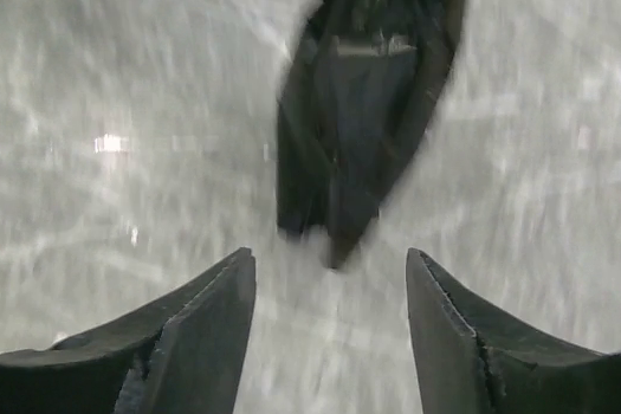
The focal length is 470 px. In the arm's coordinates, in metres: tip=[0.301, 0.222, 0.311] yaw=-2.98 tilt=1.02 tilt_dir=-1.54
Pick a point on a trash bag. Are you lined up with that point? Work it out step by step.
Trash bag: at (373, 63)
Spot straight below the gripper: (277, 264)
Offset right in the image ~ 0.035 m
Offset up in the image ~ 0.102 m
Image right, in the arm's axes = (cos(yaw), sin(yaw)) = (cos(-2.98), sin(-2.98)) = (-0.987, -0.161)
Image up, in the arm's axes = (-sin(yaw), cos(yaw)) = (0.161, -0.987)
Move = offset right * image right + offset up * image up = 0.035 * (-0.987, -0.161) + 0.102 * (0.161, -0.987) = (-0.018, -0.106) m
Goal = tip + move = (0.301, 0.222) + (-0.018, -0.106) = (0.283, 0.116) m
Distance to move = sqrt((-0.018)**2 + (-0.106)**2) = 0.108 m
Lined up (within 0.02 m)? 0.108 >= 0.02, so no
